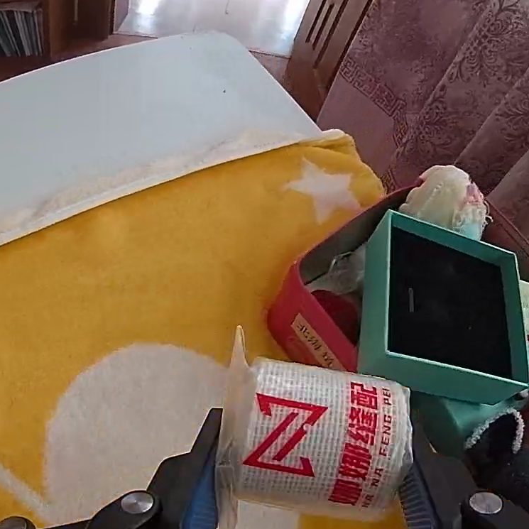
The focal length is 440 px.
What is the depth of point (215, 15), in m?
1.810
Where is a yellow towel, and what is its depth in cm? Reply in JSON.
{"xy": [35, 378], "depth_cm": 21.1}
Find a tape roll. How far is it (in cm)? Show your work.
Position in the image: (311, 439)
Edges: (222, 429), (411, 454)
Apparent span = √((411 - 222)² + (454 - 429)²) = 191 px
Physical span ≈ 4.5 cm
Depth = focal length · physical span / apparent span = 440 · 4.5 / 191 = 10.4 cm
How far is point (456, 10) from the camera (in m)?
0.574
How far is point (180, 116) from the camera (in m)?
0.341
